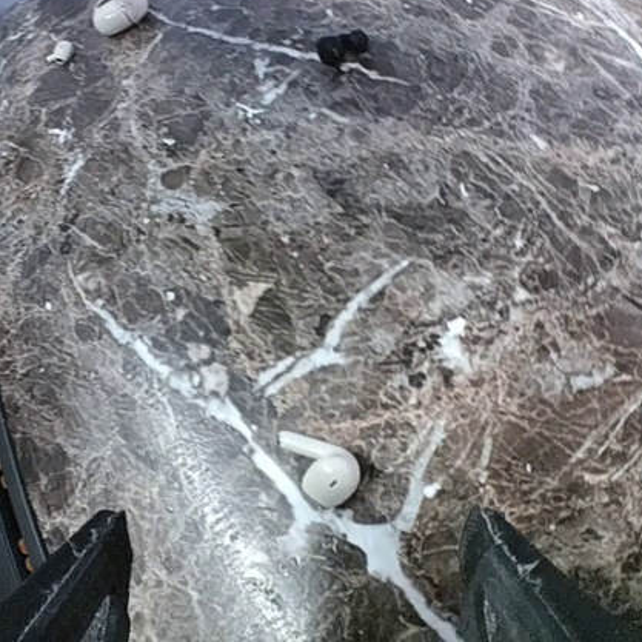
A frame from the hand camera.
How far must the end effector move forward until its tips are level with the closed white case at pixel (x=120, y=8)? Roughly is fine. approximately 0.33 m
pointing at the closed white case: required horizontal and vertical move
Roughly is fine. left 0.13 m, then up 0.12 m
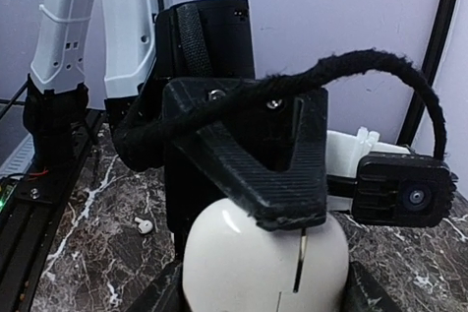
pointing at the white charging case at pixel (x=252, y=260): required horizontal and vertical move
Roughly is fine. left 0.00 m, then up 0.02 m
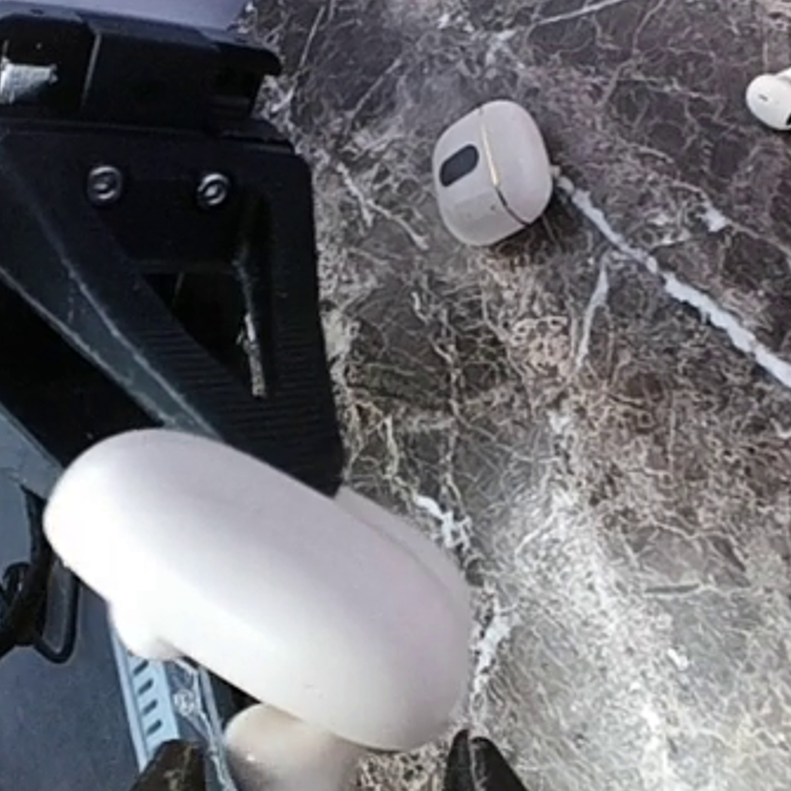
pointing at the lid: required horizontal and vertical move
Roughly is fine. left 0.01 m, then up 0.03 m
